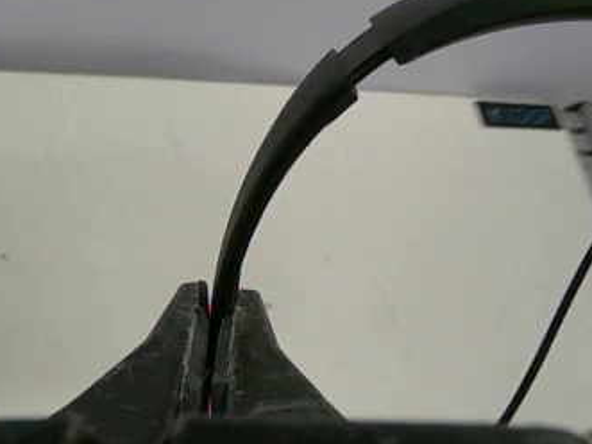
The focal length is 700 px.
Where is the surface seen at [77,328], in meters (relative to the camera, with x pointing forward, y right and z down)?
(0.510, -0.162, 0.079)

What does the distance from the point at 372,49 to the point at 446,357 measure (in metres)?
0.537

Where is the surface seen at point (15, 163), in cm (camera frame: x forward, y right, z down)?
(54.6, -22.4, -4.6)

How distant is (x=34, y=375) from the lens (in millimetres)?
486

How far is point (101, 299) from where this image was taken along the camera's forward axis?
0.525 metres

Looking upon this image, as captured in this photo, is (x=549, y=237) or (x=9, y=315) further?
(x=549, y=237)

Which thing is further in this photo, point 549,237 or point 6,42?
point 549,237

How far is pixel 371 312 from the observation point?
60.5cm

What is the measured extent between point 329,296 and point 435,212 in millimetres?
149

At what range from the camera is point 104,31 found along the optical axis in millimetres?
568

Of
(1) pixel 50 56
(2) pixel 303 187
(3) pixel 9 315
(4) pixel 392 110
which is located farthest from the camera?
(4) pixel 392 110

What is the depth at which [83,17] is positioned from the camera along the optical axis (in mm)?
547

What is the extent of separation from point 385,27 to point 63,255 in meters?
0.464

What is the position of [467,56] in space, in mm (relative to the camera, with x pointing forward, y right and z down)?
(698, 167, -162)

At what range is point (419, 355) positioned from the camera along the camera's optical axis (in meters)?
0.604

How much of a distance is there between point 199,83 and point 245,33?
2.74 inches

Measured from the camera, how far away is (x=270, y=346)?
0.357ft

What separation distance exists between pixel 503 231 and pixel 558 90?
0.662 ft

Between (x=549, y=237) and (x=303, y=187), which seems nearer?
(x=303, y=187)

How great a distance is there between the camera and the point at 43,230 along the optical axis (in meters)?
0.532

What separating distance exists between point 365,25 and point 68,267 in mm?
328

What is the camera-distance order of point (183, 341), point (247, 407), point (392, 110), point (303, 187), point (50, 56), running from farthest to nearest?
1. point (392, 110)
2. point (303, 187)
3. point (50, 56)
4. point (183, 341)
5. point (247, 407)

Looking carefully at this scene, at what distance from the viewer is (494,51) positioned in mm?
700
